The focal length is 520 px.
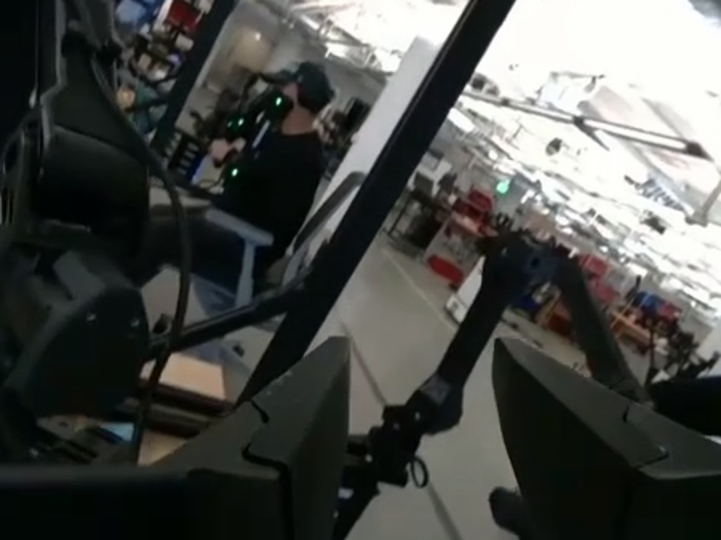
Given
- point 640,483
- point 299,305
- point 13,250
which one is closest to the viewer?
point 640,483

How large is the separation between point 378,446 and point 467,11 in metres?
0.579

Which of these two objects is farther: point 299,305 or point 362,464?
point 362,464

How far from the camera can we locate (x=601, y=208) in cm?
434.0

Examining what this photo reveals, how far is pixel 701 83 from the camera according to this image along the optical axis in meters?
3.519

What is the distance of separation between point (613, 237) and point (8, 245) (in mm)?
4627

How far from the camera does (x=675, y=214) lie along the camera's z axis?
398.5cm

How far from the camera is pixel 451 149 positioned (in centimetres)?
494.7

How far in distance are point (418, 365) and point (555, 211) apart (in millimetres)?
1970

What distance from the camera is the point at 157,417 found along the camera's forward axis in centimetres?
62.1

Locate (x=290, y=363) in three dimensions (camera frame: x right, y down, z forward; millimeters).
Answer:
(-83, 112, 623)

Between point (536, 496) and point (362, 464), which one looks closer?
point (536, 496)

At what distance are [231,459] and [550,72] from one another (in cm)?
511.7

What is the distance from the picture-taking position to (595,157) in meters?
4.397

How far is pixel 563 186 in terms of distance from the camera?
4.514 metres

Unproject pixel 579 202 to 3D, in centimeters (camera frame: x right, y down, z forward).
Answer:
(191.3, -59.4, 443.4)

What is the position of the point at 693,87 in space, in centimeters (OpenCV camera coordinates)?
(238.4, -131.3, 358.4)

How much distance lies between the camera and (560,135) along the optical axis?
14.906 feet

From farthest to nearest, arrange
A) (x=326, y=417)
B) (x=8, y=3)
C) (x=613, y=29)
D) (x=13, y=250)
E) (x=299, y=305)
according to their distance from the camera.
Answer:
(x=613, y=29), (x=299, y=305), (x=8, y=3), (x=13, y=250), (x=326, y=417)

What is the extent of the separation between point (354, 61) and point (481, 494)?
3.629 metres

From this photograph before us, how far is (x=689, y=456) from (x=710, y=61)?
414.6 centimetres

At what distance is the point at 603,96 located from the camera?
13.878 feet

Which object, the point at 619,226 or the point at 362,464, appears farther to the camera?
the point at 619,226
